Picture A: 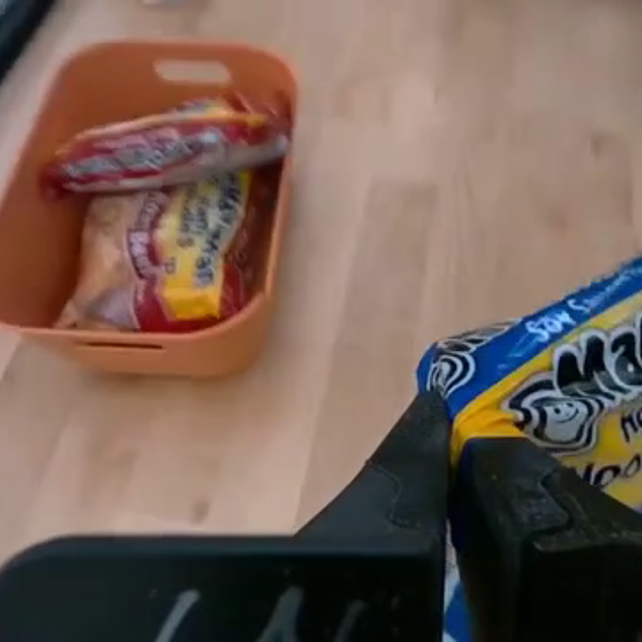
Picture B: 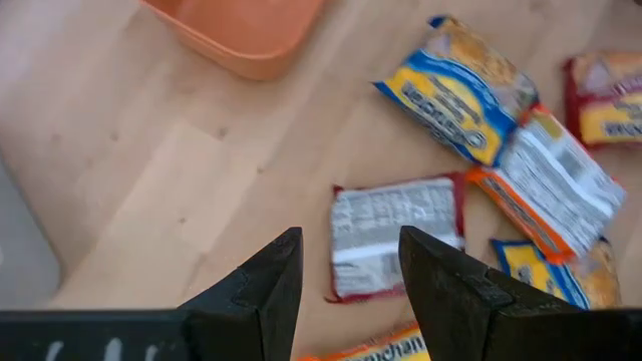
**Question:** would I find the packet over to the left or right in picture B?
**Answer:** right

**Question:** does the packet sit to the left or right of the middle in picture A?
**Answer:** left

